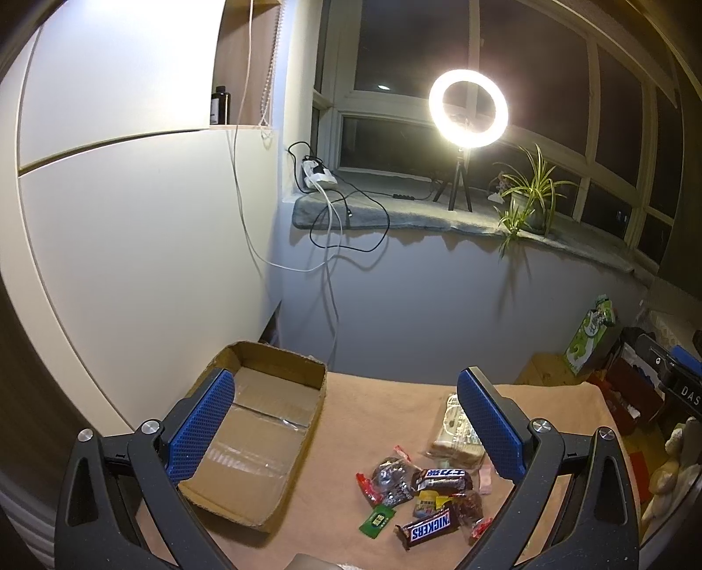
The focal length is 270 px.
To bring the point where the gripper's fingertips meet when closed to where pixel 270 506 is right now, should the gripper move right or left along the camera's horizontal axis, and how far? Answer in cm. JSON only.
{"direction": "left", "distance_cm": 9.1}

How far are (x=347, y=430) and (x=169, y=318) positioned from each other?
1.032ft

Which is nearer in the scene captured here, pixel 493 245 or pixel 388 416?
pixel 388 416

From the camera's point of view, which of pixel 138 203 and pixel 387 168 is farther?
pixel 387 168

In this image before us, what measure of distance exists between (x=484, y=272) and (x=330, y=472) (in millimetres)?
651

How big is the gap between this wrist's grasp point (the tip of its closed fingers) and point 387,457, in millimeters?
270

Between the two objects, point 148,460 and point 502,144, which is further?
point 502,144

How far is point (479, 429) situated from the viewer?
0.277 feet

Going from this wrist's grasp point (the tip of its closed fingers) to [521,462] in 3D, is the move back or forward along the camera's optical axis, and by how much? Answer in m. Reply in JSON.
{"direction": "back", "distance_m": 0.075}

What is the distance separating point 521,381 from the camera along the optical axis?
88.3cm

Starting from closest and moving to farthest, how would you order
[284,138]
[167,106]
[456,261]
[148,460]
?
[148,460] → [167,106] → [284,138] → [456,261]

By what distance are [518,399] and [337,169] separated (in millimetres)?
1358

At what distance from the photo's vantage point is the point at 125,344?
251 millimetres

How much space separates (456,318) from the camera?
78.7 centimetres

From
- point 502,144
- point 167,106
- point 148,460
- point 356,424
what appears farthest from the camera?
point 502,144

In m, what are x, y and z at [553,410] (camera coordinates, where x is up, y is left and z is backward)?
(-0.228, -0.385, -0.353)

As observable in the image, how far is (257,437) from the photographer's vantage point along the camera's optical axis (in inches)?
12.50

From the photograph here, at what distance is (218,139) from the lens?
0.373 m

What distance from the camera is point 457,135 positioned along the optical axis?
0.664 m

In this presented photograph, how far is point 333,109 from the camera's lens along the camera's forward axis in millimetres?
1191

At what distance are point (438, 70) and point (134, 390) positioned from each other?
1695 mm

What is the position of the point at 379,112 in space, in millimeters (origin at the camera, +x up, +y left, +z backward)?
(915, -167, -1175)

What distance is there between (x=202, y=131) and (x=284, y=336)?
0.750m

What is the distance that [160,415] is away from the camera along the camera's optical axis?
314 millimetres

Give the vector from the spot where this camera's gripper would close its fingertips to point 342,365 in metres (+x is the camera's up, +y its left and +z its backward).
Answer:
(-0.247, 0.017, -0.831)

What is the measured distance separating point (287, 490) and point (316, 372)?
0.591 ft

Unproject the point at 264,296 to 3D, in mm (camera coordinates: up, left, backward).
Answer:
(-22, 227, -715)
